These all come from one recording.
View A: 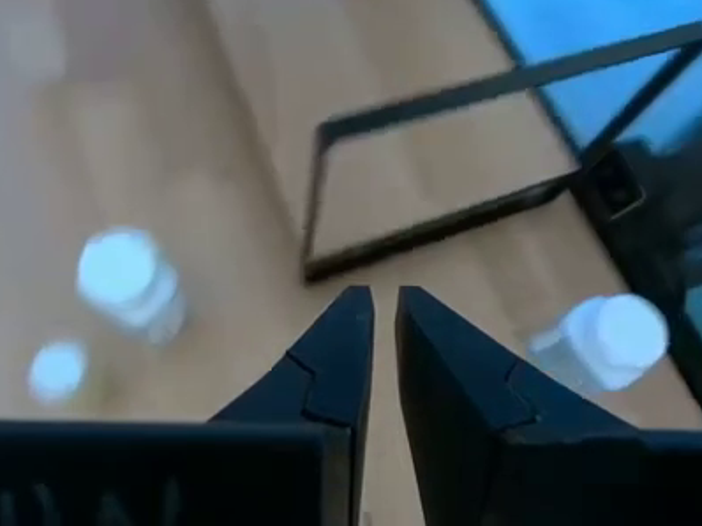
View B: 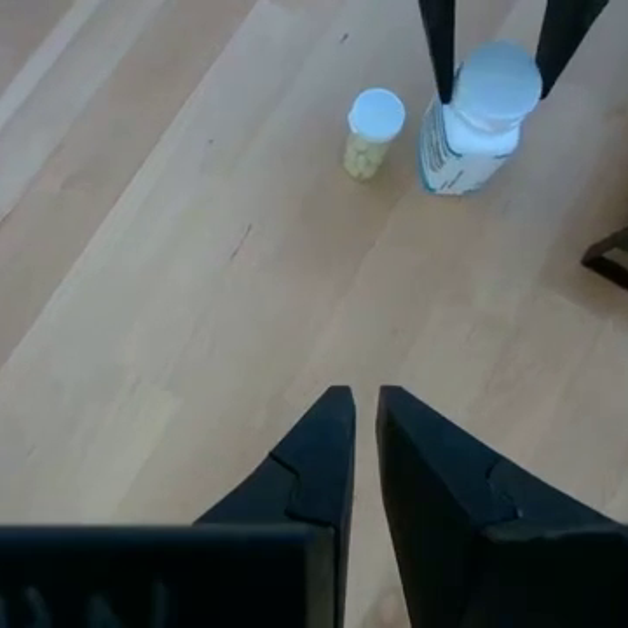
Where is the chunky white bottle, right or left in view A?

right

